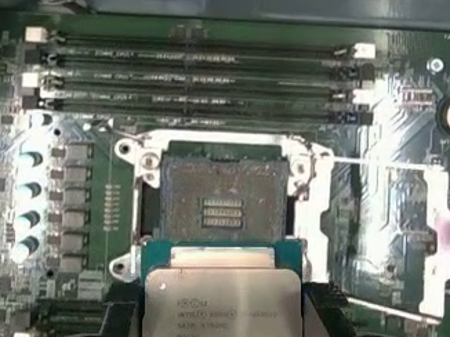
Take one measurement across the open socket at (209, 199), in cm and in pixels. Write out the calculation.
True size ≈ 5.9 cm
Opposite edges: (160, 197), (285, 203)
Size in the image = sqrt((285 - 160)^2 + (203 - 197)^2) = 125 px
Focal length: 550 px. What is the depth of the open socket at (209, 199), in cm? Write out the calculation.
Distance = focal length * true size / size in the image = 550 * 5.9 / 125 = 26.0 cm
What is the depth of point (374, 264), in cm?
26.0
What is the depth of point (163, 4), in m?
0.25
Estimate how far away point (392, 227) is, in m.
0.26
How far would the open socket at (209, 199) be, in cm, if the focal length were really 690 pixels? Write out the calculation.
Distance = focal length * true size / size in the image = 690 * 5.9 / 125 = 32.6 cm
